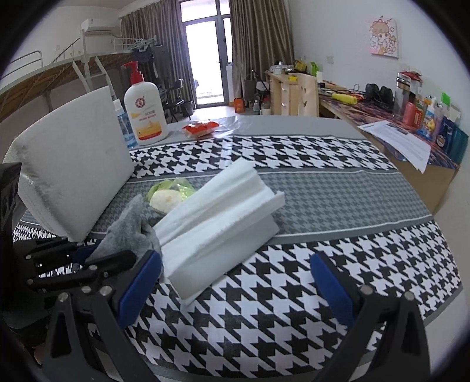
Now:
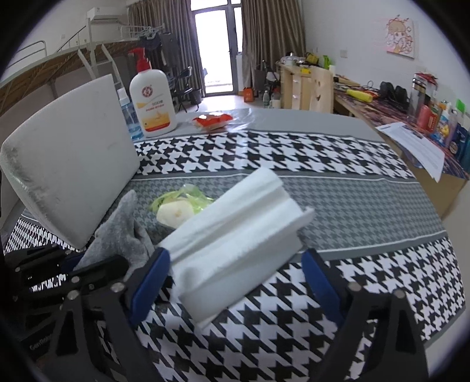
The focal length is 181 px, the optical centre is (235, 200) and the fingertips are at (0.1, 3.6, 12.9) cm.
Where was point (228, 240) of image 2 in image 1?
[211, 223]
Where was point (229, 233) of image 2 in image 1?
[212, 217]
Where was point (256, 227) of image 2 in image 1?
[235, 211]
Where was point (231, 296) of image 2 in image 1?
[214, 274]
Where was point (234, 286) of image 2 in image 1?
[216, 264]
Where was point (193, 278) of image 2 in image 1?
[180, 256]
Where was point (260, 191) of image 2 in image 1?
[238, 180]
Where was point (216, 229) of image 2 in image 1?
[201, 213]
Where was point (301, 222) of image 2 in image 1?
[273, 204]
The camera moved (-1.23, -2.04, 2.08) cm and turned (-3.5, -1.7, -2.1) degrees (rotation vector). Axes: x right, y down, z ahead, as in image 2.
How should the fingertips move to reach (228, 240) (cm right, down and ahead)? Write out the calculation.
Match in image 1: (211, 223)
Lens distortion: small
Without the rotation = (211, 223) rotated by (3.5, 1.7, 2.1) degrees = (216, 211)
Parallax in y = 211 - 240 = -29 px
Pixels from centre = 211 - 200 = 11 px
Depth = (focal length * move down - pixels from centre * move ahead) / parallax = (181 * (-2.04) - 11 * 2.08) / (-29) = (-369.24 - 22.88) / (-29) = -392.12 / (-29) = 13.5 cm
Right of the camera = (x - centre x) * depth / focal length = (228 - 235) * 13.5 / 181 = -0.5 cm
Down from the camera = (y - centre y) * depth / focal length = (240 - 200) * 13.5 / 181 = 3.0 cm
Offset = (right, down, depth) - fingertips = (-0.5, 3.0, 13.5) - (0.1, 3.6, 12.9) = (-0.6, -0.6, 0.6) cm
Between the fingers? maybe
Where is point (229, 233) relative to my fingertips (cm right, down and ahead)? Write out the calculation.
Match in image 1: (212, 217)
Lens distortion: small
Without the rotation = (212, 217) rotated by (3.5, 1.7, 2.1) degrees = (217, 205)
Parallax in y = 205 - 233 = -28 px
Pixels from centre = 205 - 200 = 5 px
Depth = (focal length * move down - pixels from centre * move ahead) / parallax = (181 * (-2.04) - 5 * 2.08) / (-28) = (-369.24 - 10.4) / (-28) = -379.64 / (-28) = 13.6 cm
Right of the camera = (x - centre x) * depth / focal length = (229 - 235) * 13.6 / 181 = -0.5 cm
Down from the camera = (y - centre y) * depth / focal length = (233 - 200) * 13.6 / 181 = 2.5 cm
Offset = (right, down, depth) - fingertips = (-0.5, 2.5, 13.6) - (0.1, 3.6, 12.9) = (-0.6, -1.1, 0.7) cm
Between the fingers? maybe
